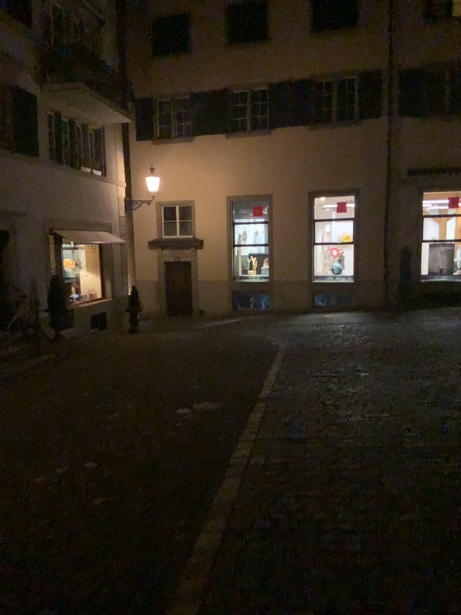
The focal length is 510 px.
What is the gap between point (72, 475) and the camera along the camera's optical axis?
387cm

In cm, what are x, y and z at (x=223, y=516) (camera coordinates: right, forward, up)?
(-4, 324, -137)

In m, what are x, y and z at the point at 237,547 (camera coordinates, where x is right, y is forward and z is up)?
(0.05, 2.86, -1.38)

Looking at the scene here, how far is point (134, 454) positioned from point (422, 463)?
2323 mm

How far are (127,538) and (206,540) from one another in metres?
0.47

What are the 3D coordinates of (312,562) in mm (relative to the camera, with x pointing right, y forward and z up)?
(434, 2682, -1374)

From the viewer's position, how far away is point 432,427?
4.73 meters

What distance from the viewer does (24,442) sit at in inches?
177

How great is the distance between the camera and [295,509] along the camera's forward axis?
10.8ft

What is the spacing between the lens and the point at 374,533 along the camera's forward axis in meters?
2.94

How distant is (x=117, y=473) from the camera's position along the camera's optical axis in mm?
3926

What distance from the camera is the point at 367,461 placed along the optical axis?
158 inches

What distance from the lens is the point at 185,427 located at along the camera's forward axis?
16.3 ft

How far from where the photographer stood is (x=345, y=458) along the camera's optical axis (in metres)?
4.10
